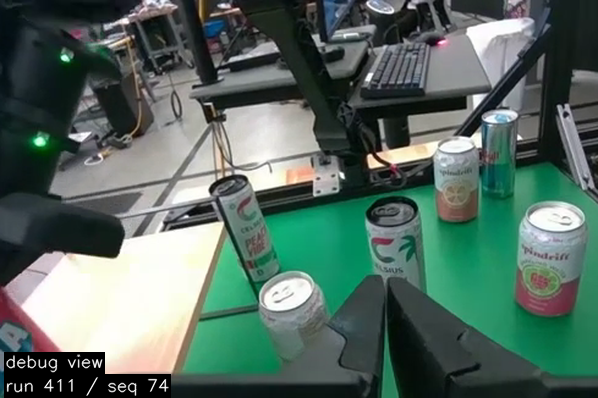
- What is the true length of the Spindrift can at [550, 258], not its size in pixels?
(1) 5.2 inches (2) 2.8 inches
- 1
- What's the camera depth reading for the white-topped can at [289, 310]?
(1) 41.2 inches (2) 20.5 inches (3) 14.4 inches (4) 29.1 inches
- 3
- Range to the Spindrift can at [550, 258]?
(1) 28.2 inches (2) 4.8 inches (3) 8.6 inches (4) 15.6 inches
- 4
